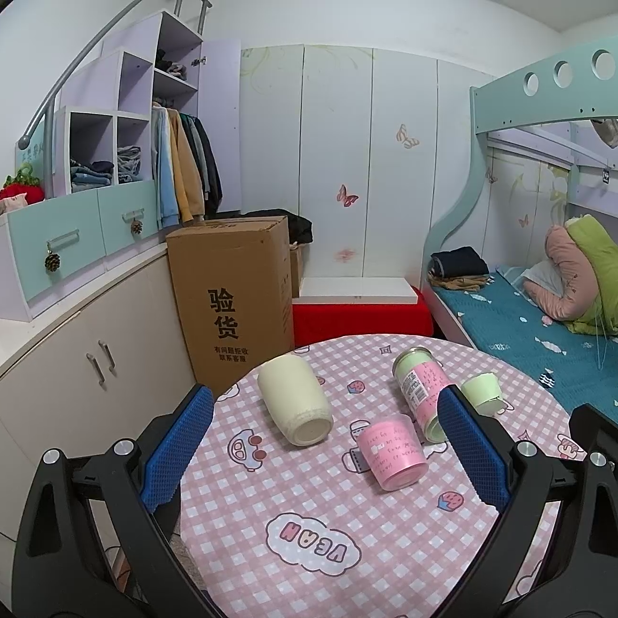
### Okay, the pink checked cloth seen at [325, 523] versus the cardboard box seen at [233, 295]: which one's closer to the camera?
the pink checked cloth

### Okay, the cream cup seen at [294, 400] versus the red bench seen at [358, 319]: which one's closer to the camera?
the cream cup

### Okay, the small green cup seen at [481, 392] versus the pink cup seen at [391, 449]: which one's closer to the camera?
the pink cup

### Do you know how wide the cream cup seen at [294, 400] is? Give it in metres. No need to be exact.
roughly 0.07 m

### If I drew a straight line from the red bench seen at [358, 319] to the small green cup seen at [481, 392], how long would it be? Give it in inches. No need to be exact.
roughly 45 in

